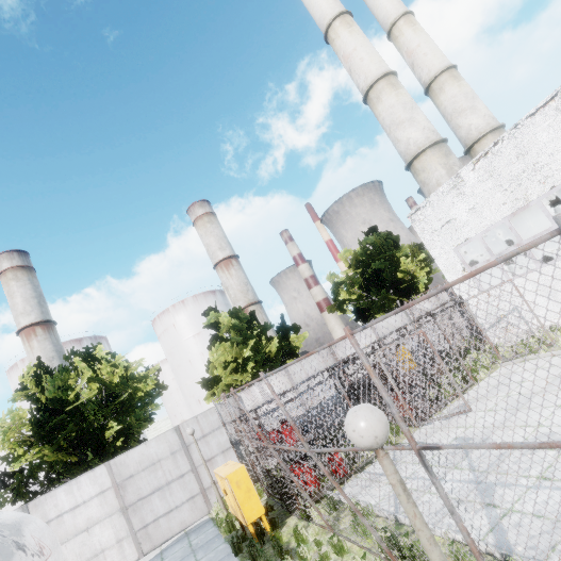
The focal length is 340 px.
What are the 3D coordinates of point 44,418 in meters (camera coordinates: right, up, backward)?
(-11.20, -6.58, -15.06)

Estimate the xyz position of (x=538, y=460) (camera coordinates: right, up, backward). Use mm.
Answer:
(5181, -3671, -7036)

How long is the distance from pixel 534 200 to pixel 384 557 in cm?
1384

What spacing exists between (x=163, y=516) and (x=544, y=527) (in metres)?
12.6

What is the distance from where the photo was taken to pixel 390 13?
30.4 meters

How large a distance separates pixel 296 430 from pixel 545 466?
4.97 meters

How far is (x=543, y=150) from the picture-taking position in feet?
43.9

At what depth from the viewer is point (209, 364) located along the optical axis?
1868 centimetres

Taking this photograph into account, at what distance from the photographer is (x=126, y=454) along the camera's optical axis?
1294 cm

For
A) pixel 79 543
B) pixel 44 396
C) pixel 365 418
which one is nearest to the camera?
pixel 365 418

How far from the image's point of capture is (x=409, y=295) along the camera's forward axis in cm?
2310

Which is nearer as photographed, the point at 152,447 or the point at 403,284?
the point at 152,447

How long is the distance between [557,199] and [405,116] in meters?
10.5

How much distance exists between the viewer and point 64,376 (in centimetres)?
1559

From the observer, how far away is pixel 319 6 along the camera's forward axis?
27.2 m

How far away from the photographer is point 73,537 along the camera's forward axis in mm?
11466

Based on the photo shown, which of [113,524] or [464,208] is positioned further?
[464,208]

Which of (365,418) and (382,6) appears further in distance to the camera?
(382,6)

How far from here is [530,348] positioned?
562 inches

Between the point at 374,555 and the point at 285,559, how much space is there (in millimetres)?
1915

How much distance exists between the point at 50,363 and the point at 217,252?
35129 millimetres

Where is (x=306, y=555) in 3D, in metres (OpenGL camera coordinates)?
(0.54, -5.97, -7.09)

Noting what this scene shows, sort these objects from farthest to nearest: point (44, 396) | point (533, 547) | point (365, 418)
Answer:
point (44, 396) > point (533, 547) > point (365, 418)
